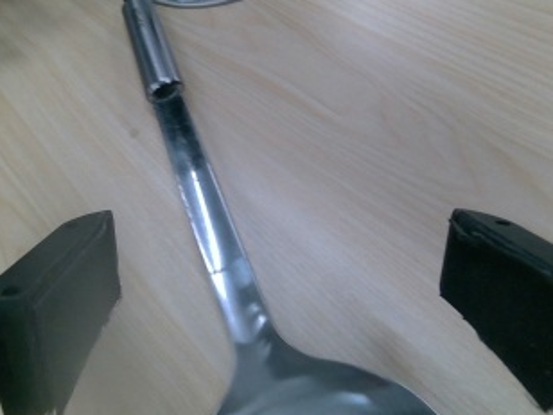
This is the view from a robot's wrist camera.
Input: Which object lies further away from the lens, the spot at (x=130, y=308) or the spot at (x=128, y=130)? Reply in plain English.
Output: Probably the spot at (x=128, y=130).
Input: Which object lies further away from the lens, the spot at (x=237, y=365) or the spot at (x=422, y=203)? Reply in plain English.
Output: Probably the spot at (x=422, y=203).
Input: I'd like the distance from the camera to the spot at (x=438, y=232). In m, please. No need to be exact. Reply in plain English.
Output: Somewhere near 0.16 metres.
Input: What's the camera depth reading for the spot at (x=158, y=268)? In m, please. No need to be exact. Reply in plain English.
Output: Around 0.17 metres.
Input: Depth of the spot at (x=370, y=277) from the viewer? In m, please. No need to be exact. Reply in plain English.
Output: It's roughly 0.16 metres from the lens.
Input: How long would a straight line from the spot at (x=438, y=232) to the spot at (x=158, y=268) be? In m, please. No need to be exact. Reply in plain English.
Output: Roughly 0.12 metres.
